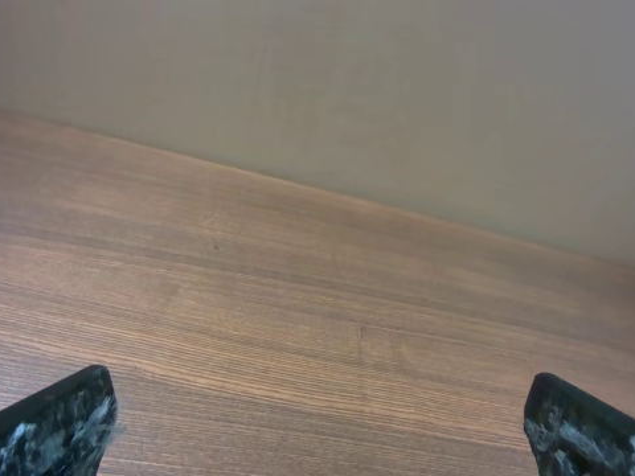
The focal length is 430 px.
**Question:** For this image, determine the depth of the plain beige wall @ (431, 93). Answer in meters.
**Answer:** Close to 0.573 m.

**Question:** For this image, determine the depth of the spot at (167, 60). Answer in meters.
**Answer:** Close to 0.559 m.

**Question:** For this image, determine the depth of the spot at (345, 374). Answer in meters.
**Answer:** Close to 0.335 m.

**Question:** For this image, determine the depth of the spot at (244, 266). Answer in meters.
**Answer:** Close to 0.424 m.

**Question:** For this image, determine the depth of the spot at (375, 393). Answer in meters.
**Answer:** Close to 0.325 m.

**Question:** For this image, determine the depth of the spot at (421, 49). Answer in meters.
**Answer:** Close to 0.547 m.

